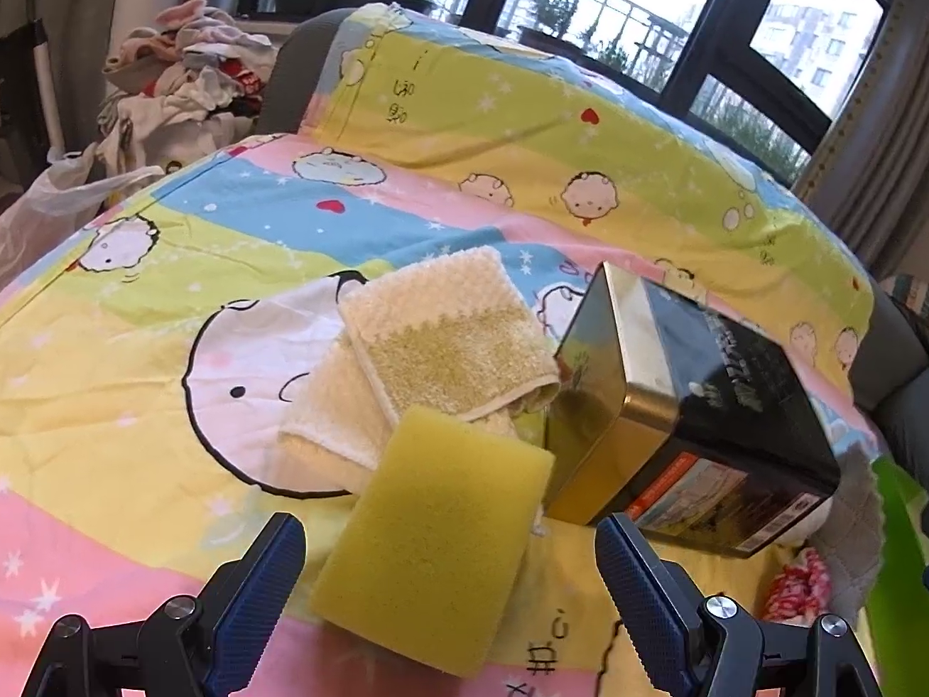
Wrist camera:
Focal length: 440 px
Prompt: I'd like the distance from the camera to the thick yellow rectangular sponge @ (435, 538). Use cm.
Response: 14 centimeters

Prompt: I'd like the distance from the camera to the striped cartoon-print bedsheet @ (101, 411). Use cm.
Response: 16 centimeters

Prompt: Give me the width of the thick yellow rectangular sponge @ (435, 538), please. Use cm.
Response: 6 centimeters

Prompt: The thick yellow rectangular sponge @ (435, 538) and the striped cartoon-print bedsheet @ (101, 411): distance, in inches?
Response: 7 inches

